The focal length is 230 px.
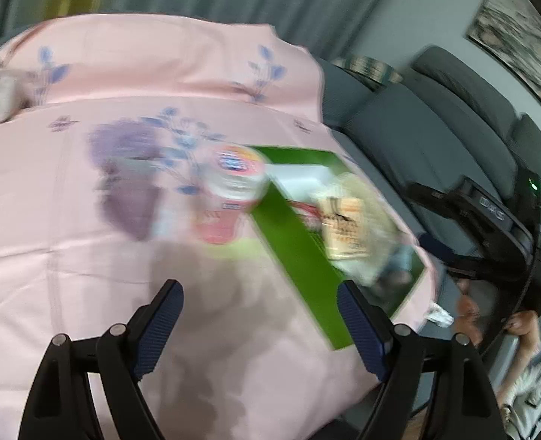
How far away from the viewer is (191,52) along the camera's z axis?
43.1 cm

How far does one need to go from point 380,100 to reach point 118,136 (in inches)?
34.85

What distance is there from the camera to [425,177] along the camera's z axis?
0.62m

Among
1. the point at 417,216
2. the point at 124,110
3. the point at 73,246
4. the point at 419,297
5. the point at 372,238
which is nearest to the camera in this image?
the point at 73,246

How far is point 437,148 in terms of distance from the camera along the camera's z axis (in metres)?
0.62

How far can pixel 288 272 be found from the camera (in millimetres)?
266

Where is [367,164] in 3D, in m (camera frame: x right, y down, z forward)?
(0.332, -0.188, 0.721)

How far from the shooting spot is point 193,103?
1.488 ft

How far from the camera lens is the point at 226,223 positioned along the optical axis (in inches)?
9.27

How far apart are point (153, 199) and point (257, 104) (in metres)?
0.47

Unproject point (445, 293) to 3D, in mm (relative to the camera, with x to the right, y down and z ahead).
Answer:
(520, 215, 508)

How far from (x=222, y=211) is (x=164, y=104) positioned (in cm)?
36.1

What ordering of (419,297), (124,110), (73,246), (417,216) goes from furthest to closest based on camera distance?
(417,216) > (419,297) > (124,110) > (73,246)

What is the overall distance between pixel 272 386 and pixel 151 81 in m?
0.62

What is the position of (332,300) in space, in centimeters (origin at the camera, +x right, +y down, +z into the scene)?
(6.3, 8.0, 21.6)

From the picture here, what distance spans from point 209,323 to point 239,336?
0.03 meters

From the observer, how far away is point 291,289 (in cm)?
26.2

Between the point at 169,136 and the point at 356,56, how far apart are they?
3.316 feet

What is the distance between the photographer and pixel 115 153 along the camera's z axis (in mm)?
241

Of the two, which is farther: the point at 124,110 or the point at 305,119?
the point at 305,119

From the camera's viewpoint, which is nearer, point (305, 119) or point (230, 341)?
point (230, 341)

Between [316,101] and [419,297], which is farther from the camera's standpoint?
[316,101]

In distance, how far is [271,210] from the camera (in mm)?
269
